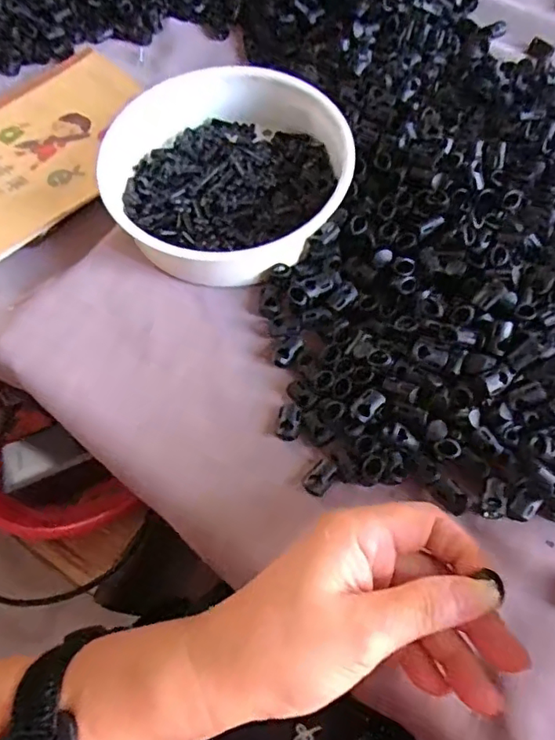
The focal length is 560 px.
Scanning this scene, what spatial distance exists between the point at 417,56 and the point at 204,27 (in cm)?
20.5

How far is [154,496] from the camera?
317mm

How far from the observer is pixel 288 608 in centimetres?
21.7

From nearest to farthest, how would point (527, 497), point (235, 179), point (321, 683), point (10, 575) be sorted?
point (321, 683) < point (527, 497) < point (235, 179) < point (10, 575)

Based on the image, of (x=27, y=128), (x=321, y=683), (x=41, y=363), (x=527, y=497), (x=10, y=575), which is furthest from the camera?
(x=10, y=575)

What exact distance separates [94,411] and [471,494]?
0.218 m

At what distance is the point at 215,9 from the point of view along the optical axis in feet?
1.676

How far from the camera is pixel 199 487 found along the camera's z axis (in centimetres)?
31.8

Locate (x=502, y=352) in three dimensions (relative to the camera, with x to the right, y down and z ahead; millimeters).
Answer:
(127, -10, 320)

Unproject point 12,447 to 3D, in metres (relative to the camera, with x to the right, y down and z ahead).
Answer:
(-0.250, 0.073, 0.532)

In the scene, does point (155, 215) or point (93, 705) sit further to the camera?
point (155, 215)

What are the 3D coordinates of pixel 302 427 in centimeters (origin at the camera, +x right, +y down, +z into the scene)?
(1.4, 3.3, 32.5)

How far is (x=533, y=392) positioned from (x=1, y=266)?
0.354 meters

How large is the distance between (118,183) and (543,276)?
0.925ft

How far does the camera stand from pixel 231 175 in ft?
1.290

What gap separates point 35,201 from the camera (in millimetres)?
410

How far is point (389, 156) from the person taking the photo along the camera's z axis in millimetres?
365

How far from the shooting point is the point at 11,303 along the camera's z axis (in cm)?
38.6

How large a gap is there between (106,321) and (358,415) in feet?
0.559

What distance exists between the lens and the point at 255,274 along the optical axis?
359 mm

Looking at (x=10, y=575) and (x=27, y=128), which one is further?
(x=10, y=575)

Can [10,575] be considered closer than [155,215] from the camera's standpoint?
No

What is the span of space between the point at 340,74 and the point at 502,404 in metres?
0.267
